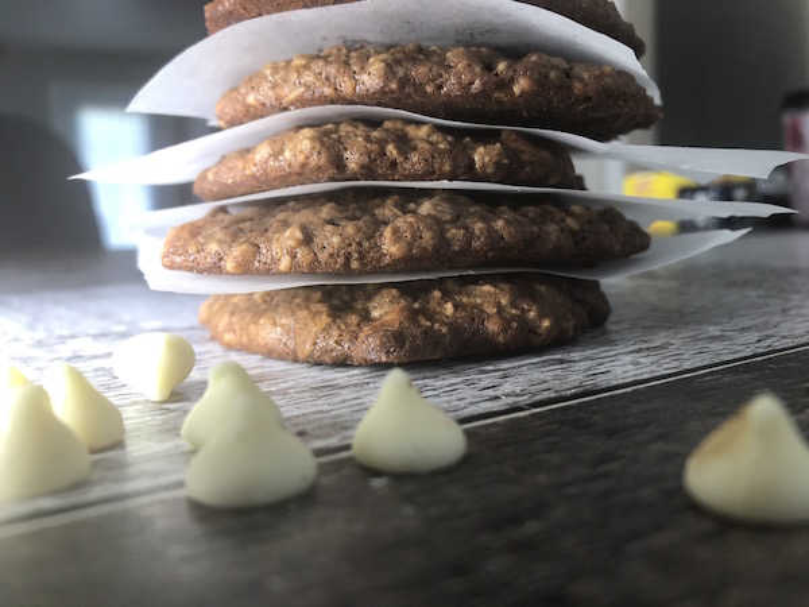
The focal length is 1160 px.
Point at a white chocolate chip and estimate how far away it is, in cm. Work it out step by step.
Location: (250, 461)
Edge pixels: (186, 475), (309, 449)
Span in the image = √((309 − 186)² + (475 − 449)²) = 126 px
Real span ≈ 1.2 cm
Distance = focal length × real span ÷ span in the image = 1160 × 1.2 ÷ 126 = 11.0 cm
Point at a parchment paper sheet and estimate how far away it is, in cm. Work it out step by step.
Location: (313, 116)
Edge pixels: (76, 176), (798, 154)
Span in the image = √((798 − 76)² + (176 − 154)²) = 722 px
Real span ≈ 10.7 cm
Distance = focal length × real span ÷ span in the image = 1160 × 10.7 ÷ 722 = 17.2 cm
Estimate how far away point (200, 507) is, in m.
0.109
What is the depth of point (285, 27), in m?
0.164
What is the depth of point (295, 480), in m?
0.110
